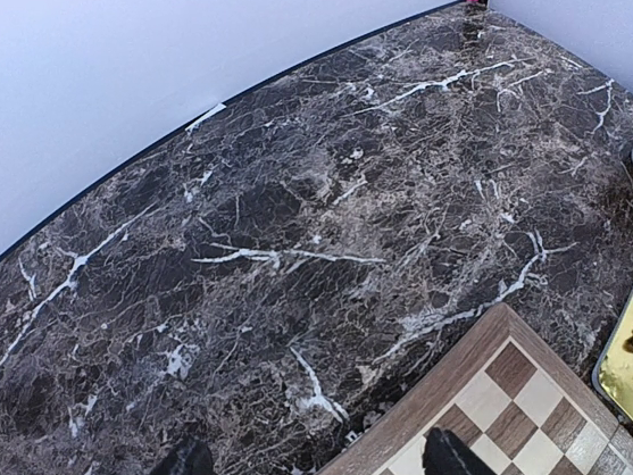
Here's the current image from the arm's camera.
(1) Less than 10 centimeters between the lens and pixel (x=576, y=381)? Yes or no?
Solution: no
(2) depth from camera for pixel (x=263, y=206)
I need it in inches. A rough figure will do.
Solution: 15
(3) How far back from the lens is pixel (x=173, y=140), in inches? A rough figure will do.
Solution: 17
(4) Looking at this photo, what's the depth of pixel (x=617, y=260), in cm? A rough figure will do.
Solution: 31
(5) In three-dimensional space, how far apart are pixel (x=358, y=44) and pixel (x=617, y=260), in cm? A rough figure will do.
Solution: 43
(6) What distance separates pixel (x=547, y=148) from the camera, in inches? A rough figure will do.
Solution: 15
